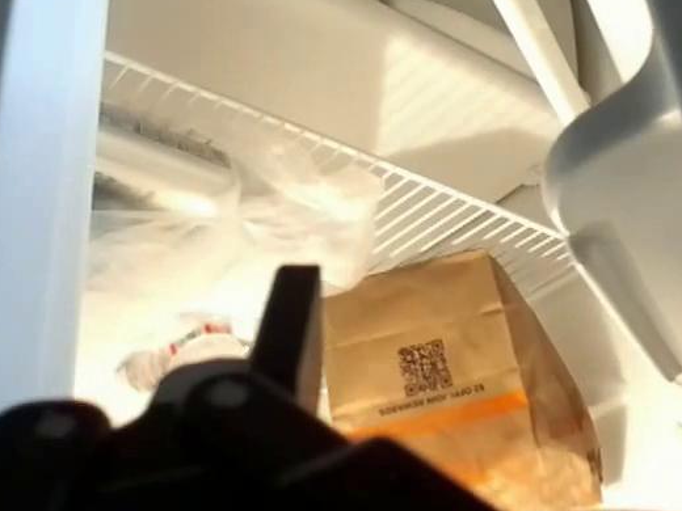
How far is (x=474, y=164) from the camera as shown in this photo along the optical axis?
101.0 cm

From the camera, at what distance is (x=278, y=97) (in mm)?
806

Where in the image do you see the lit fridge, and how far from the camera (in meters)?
(55,43), 0.331 meters

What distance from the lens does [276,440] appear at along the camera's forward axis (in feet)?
0.35

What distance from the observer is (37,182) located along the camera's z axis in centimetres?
30.4

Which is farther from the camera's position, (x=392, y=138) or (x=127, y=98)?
(x=392, y=138)

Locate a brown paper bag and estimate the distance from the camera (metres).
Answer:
(455, 383), 0.863 metres

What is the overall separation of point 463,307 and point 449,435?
0.392 ft

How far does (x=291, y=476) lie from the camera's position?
97mm

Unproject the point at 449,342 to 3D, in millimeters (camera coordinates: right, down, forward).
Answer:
(99, 79, 880)

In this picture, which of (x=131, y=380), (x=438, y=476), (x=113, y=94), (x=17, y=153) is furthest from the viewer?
(x=131, y=380)

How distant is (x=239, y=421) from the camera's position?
0.367 feet

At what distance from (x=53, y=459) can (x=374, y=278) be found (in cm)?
82.9

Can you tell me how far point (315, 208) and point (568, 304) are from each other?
33.3 cm

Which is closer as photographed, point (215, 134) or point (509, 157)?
point (215, 134)

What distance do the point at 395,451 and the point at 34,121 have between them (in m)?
0.25

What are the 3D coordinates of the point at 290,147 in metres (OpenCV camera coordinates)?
(-0.040, -0.088, 0.781)

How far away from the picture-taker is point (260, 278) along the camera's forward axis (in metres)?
0.84

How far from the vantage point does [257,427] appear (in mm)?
111
